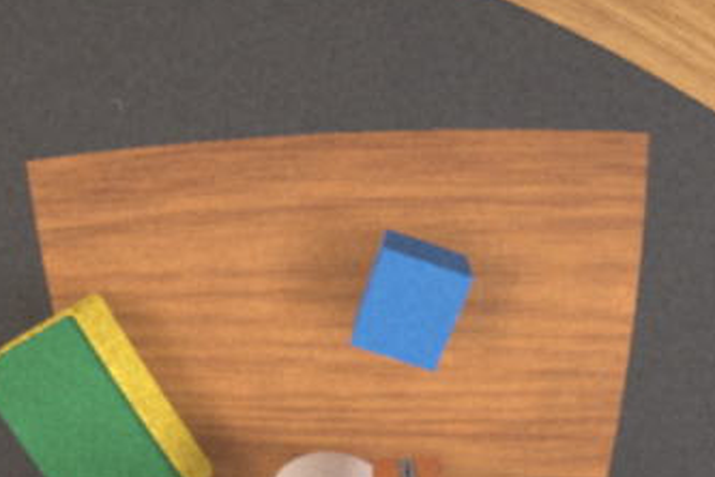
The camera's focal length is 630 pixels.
Centering the tool tip on the sponge @ [95, 422] calls for a sideways translation of 12cm to the left.
Measured along the approach axis, the fingertips are short of the block @ [411, 299] by 10cm.
Ignoring sideways offset, the sponge @ [95, 422] is ahead of the fingertips along the gripper's axis by 10cm.
The lateral correction needed for the block @ [411, 299] is to the right.
